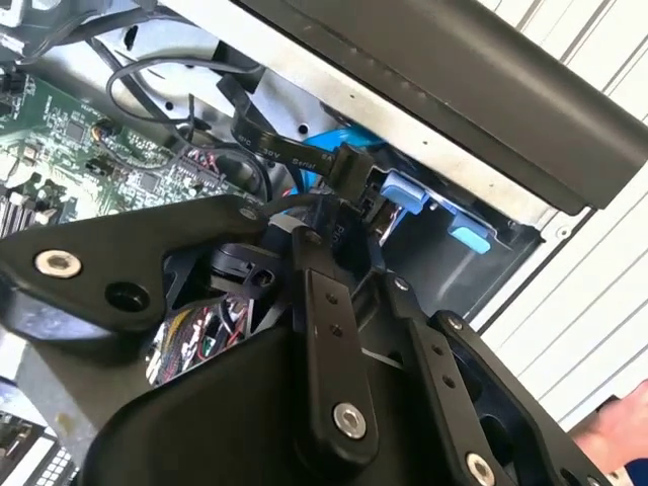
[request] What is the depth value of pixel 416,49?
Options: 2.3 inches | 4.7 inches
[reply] 4.7 inches
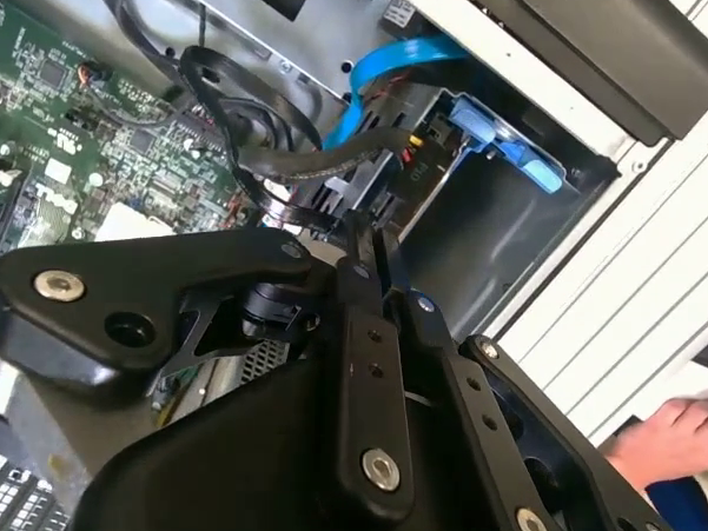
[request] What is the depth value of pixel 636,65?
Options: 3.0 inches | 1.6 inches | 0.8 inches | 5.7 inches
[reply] 5.7 inches
